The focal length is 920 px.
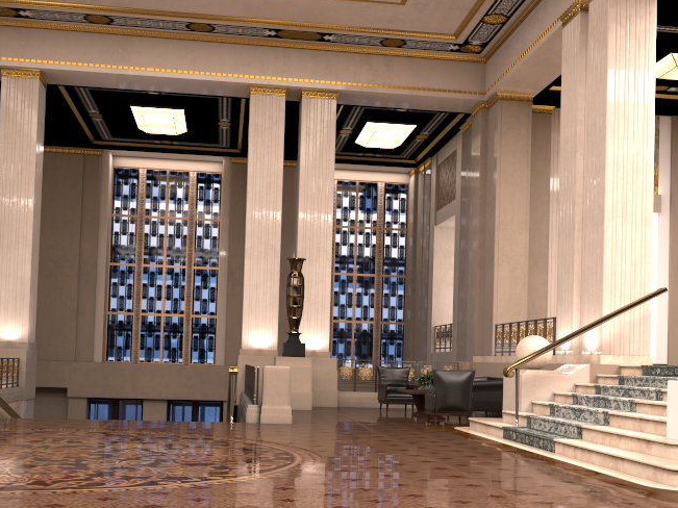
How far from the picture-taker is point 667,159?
64.5ft

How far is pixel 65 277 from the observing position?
24.3 metres

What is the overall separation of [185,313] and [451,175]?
826 centimetres

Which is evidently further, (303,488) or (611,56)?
(611,56)

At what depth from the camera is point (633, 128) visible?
12686 millimetres

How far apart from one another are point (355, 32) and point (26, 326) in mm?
8456

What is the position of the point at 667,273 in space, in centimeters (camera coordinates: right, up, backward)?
(696, -41, -1939)

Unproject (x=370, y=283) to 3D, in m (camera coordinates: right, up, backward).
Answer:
(0.89, -0.85, -25.99)

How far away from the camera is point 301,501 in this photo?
5733mm

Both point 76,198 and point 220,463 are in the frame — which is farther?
point 76,198

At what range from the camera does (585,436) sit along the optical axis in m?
9.47

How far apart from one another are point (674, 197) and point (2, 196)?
13.7 m

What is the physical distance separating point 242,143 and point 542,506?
18872mm

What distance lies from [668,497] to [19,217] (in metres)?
14.4

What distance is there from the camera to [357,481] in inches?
267

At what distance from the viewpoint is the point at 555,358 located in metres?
13.9

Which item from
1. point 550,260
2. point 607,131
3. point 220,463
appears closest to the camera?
point 220,463

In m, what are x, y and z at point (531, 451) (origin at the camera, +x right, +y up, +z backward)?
(2.05, -2.10, -9.59)

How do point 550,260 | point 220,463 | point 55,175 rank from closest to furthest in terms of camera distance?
point 220,463 → point 550,260 → point 55,175

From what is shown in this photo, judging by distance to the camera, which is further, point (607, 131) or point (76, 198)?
point (76, 198)

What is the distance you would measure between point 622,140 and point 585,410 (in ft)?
13.9

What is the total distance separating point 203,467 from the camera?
7.42 meters

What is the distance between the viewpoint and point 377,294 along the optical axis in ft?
85.1
